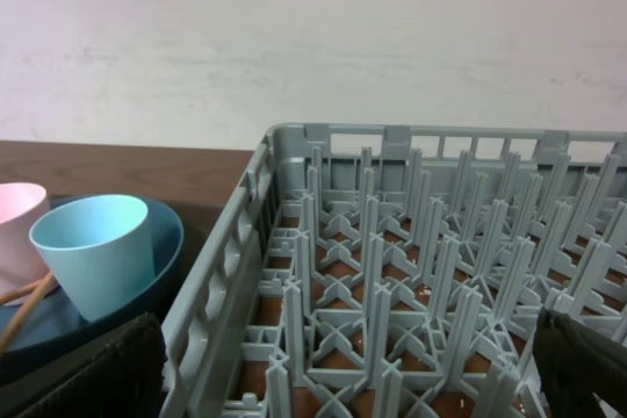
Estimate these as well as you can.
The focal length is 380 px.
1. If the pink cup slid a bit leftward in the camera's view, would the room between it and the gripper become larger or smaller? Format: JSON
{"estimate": "larger"}
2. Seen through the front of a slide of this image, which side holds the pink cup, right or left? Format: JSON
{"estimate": "left"}
